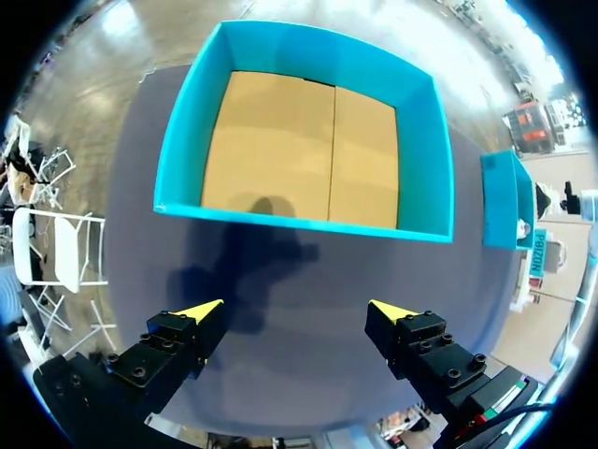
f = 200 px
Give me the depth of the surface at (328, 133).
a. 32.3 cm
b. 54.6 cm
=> a. 32.3 cm
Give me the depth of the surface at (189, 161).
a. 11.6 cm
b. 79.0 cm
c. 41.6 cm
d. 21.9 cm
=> d. 21.9 cm
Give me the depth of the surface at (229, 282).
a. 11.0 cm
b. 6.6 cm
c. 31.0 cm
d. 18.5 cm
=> c. 31.0 cm
